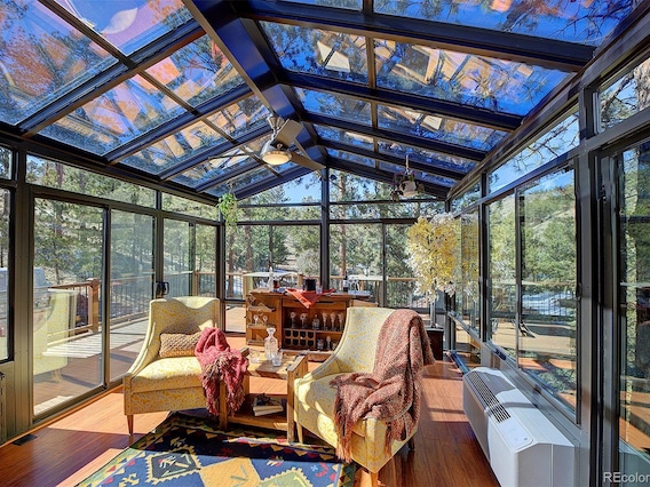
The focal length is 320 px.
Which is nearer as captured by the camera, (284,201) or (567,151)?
(567,151)

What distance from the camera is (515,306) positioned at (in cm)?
283

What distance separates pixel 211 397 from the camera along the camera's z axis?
8.77ft

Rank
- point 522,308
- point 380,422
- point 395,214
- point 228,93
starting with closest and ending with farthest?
point 380,422 < point 522,308 < point 228,93 < point 395,214

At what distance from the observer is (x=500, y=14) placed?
1824 mm

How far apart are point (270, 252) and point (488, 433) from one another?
4448mm

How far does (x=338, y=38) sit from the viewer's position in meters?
2.36

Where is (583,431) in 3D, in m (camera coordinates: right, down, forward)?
(1.43, 1.05, 1.84)

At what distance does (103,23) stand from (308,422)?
3.15 metres

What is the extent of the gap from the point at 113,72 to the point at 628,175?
3405mm

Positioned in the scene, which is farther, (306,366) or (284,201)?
(284,201)

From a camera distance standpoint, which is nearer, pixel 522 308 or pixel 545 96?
pixel 545 96

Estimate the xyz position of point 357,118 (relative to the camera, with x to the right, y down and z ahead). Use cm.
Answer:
(36, -143, 364)

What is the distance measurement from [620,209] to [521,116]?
4.33 feet

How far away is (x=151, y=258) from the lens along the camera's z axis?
437cm

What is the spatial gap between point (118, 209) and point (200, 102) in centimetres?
170

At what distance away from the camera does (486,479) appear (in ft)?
7.37

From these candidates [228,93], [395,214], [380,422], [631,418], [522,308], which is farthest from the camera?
[395,214]

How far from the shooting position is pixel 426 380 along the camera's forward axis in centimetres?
408

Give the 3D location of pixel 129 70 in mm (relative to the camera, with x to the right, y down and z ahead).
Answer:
(-1525, -1352, 2416)

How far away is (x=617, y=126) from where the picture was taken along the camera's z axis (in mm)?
1608

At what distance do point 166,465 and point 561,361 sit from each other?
2829 millimetres

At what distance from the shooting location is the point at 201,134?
3.87m
